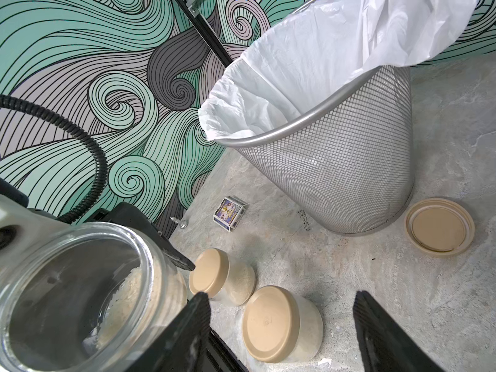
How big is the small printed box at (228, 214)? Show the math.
Physical span ≈ 8.6 cm
Edge pixels: (221, 226), (238, 199)
Span in the image = sqrt((238 - 221)^2 + (226 - 199)^2) = 32 px
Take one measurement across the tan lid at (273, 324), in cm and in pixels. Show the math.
Physical span ≈ 8.0 cm
Edge pixels: (242, 318), (299, 329)
Span in the image = sqrt((299 - 242)^2 + (329 - 318)^2) = 58 px
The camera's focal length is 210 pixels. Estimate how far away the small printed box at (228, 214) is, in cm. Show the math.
Distance from the camera = focal length * physical span / span in the image = 210 * 8.6 / 32 = 56.4 cm
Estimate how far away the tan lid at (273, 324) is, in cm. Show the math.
Distance from the camera = focal length * physical span / span in the image = 210 * 8.0 / 58 = 29.0 cm
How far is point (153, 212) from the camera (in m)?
0.743
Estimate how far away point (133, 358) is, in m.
0.107
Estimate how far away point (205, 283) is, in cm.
37.5
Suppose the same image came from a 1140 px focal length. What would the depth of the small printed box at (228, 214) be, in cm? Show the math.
Distance from the camera = focal length * physical span / span in the image = 1140 * 8.6 / 32 = 306.4 cm
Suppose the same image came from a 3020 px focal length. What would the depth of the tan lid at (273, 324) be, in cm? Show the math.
Distance from the camera = focal length * physical span / span in the image = 3020 * 8.0 / 58 = 416.6 cm
